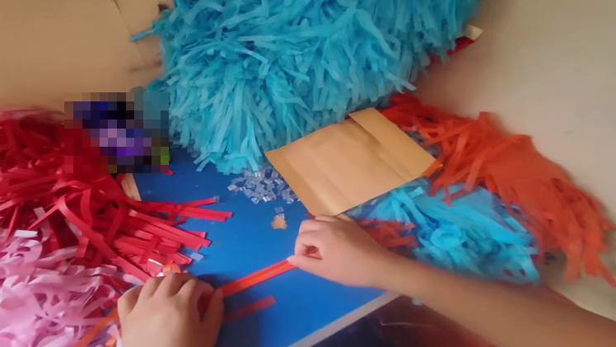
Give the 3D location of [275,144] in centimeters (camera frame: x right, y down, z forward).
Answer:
(-5.7, -6.7, 44.0)

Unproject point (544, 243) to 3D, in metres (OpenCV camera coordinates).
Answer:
(0.307, 0.119, 0.433)

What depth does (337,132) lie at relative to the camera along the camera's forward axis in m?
0.461

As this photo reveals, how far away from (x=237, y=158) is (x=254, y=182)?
0.214 feet

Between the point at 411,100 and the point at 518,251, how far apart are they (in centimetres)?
37.3

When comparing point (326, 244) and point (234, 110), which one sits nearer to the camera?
point (326, 244)

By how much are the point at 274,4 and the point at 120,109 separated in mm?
318

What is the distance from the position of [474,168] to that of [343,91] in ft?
0.851

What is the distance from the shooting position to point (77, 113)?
1.178 ft

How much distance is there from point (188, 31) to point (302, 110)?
0.801 ft

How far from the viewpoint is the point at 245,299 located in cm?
32.4

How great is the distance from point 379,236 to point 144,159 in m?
0.388

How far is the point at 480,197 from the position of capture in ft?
1.515

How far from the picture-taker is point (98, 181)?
0.341 meters

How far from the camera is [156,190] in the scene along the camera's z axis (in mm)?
384

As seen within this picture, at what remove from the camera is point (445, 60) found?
464mm

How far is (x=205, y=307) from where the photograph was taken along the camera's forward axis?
0.292 m

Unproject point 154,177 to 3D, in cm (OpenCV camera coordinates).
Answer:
(-25.5, 1.1, 39.7)

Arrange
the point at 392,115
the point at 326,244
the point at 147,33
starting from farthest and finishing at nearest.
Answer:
1. the point at 392,115
2. the point at 147,33
3. the point at 326,244

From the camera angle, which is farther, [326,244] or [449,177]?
[449,177]

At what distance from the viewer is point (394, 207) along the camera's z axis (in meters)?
0.424

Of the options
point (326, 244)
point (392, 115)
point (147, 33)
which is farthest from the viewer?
point (392, 115)
